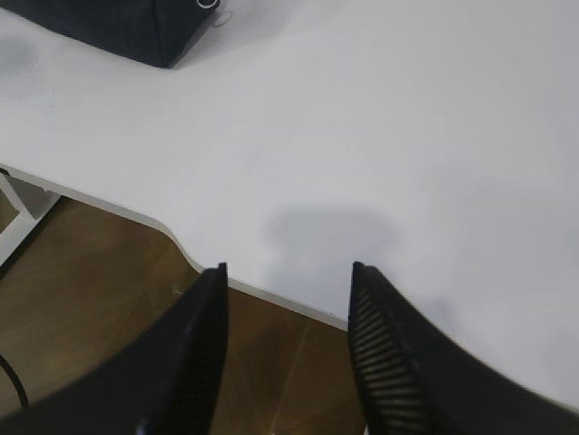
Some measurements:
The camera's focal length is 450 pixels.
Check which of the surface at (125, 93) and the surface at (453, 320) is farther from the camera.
The surface at (125, 93).
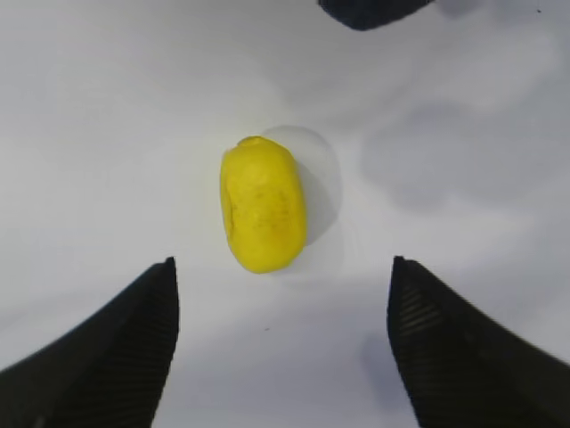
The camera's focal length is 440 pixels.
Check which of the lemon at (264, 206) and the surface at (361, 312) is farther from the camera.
The surface at (361, 312).
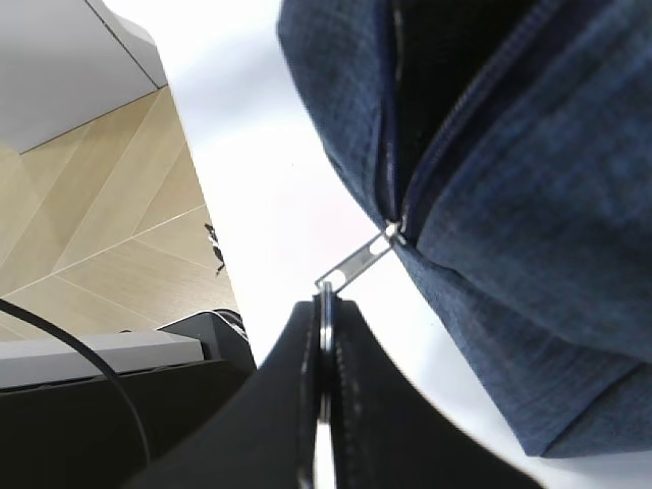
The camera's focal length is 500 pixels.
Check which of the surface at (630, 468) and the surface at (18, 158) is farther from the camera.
The surface at (18, 158).
